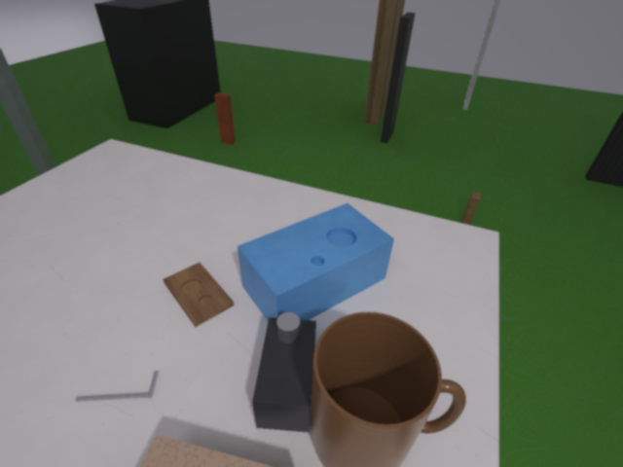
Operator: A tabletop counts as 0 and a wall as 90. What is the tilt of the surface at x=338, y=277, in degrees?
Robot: 90°
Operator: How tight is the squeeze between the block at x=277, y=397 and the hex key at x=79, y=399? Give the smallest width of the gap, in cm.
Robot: 10.4 centimeters
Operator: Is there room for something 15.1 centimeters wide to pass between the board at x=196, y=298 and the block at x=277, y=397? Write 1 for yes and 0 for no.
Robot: 0
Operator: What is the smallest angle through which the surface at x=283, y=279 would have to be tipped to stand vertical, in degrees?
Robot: 90°
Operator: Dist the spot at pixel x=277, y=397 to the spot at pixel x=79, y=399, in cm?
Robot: 19.7 centimeters
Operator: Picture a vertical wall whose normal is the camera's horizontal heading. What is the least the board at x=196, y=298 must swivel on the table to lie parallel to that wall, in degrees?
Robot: 50°
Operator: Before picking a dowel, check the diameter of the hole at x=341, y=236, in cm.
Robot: 3.6 centimeters
